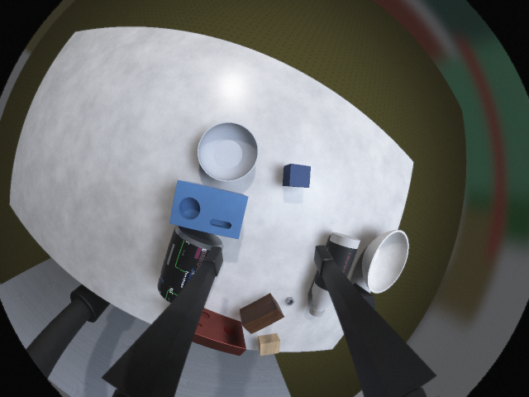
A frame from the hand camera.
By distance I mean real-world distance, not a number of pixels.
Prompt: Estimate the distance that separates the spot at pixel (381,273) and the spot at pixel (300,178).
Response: 31.4cm

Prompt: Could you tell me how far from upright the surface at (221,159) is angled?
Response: 90 degrees

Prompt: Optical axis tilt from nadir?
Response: 13 degrees

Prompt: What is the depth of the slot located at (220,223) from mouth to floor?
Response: 1.0cm

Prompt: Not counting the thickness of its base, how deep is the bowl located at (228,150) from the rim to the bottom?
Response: 2.6cm

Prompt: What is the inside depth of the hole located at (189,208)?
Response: 1.8cm

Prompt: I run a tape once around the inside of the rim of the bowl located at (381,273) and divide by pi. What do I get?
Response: 13.5cm

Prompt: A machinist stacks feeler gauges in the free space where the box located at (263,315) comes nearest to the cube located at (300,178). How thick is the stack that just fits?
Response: 19.9cm

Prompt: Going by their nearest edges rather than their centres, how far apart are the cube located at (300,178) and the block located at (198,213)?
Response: 6.6cm

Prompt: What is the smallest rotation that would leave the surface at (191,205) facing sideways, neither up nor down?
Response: 90 degrees

